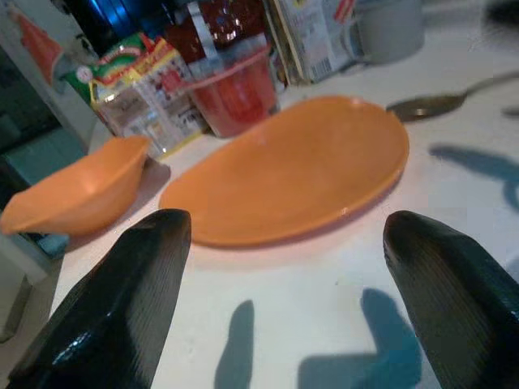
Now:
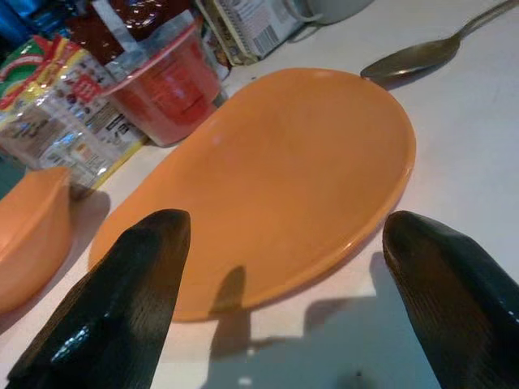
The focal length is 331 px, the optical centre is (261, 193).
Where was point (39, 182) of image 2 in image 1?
[120, 146]
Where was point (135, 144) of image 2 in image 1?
[197, 132]
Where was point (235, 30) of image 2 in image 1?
[297, 56]
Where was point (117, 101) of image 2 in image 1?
[194, 95]
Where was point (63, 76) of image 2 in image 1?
[157, 69]
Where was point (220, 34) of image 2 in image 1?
[285, 57]
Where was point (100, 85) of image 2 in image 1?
[182, 80]
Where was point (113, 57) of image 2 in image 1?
[195, 60]
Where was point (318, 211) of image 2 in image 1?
[330, 196]
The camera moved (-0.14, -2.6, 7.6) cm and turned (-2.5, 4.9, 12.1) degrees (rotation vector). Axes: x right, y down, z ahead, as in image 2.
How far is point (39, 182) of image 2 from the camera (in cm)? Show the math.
Same point in image 1: (120, 146)
Lens distortion: small
With the camera's turn undone = (120, 146) rotated by (2.5, -4.9, -12.1) degrees = (76, 164)
Shift in x = 76 - 39 = 37 px
Pixels from centre = 76 - 261 = -185 px
Depth = (focal length * move right - pixels from centre * move ahead) / shift = (331 * (-0.14) - (-185) * 7.6) / 37 = (-46.34 - (-1406)) / 37 = 1359.66 / 37 = 36.7 cm
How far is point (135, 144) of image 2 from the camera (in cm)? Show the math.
Same point in image 1: (197, 132)
Lens distortion: small
With the camera's turn undone = (197, 132) rotated by (2.5, -4.9, -12.1) degrees = (153, 134)
Shift in x = 153 - 135 = 18 px
Pixels from centre = 153 - 261 = -108 px
Depth = (focal length * move right - pixels from centre * move ahead) / shift = (331 * (-0.14) - (-108) * 7.6) / 18 = (-46.34 - (-820.8)) / 18 = 774.46 / 18 = 43.0 cm
